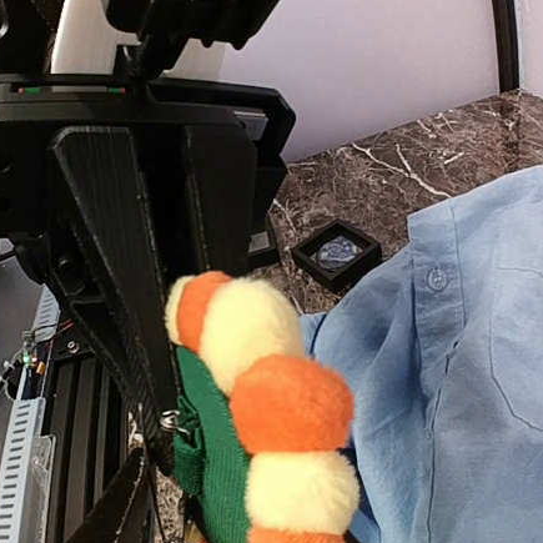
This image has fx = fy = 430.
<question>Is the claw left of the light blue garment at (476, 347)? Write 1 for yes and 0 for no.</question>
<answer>1</answer>
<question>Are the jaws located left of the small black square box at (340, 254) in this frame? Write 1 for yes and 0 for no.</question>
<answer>1</answer>
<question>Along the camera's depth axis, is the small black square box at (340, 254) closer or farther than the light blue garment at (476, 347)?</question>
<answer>farther</answer>
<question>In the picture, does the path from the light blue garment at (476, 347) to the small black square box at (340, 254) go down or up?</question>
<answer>up</answer>
